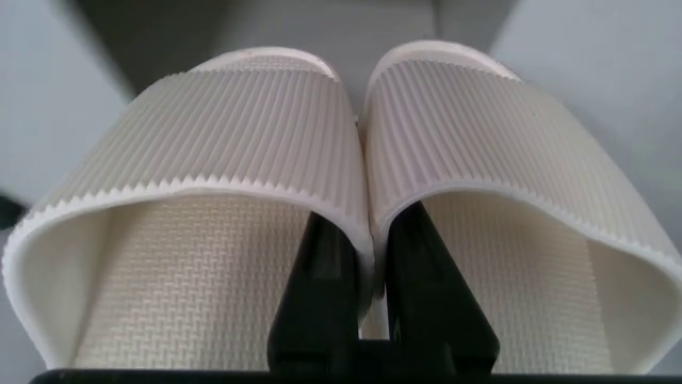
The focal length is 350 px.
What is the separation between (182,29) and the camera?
0.429m

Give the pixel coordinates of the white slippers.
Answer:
(257, 139)
